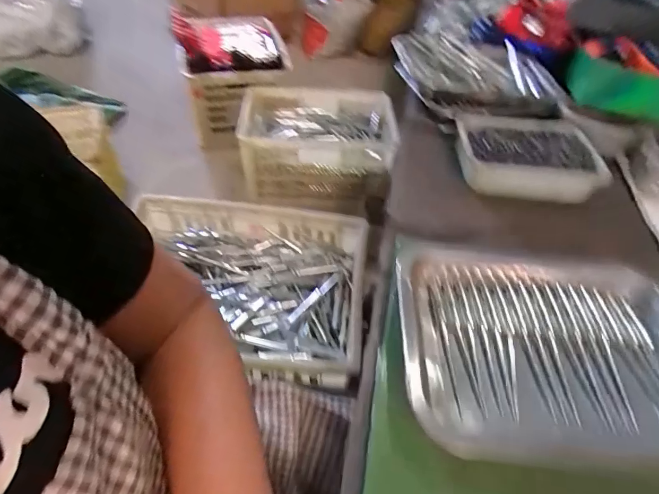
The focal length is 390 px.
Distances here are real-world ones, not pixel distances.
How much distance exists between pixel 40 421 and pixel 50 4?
2.319 meters

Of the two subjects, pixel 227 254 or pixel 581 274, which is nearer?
pixel 581 274

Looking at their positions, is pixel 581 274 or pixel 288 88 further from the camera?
pixel 288 88

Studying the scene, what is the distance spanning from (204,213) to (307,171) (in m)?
0.414

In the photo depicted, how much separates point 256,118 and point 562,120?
0.913 metres

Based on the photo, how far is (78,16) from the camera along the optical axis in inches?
72.25

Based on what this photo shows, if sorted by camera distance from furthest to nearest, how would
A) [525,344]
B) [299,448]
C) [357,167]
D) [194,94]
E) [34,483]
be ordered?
[194,94]
[357,167]
[299,448]
[525,344]
[34,483]

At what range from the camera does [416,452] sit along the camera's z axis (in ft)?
1.025

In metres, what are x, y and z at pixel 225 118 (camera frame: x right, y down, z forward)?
(-0.357, -0.443, 1.356)

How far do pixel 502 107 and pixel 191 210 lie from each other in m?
0.654

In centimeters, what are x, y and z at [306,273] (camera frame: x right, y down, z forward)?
(-4.9, 5.6, 83.8)

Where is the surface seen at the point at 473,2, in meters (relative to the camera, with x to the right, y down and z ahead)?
(0.316, -0.536, 0.864)

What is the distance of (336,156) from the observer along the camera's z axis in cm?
118.7

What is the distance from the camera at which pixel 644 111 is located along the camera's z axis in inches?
22.70

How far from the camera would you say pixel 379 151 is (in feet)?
3.825

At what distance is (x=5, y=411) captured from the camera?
16.1cm

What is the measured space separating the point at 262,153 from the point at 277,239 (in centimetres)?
38.0

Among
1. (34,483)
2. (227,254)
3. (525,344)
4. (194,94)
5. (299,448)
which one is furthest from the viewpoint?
(194,94)

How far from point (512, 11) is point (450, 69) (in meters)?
0.235

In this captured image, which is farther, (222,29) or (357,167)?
(222,29)

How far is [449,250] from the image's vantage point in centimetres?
38.8

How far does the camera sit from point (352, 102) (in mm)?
1299

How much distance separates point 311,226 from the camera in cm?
86.7
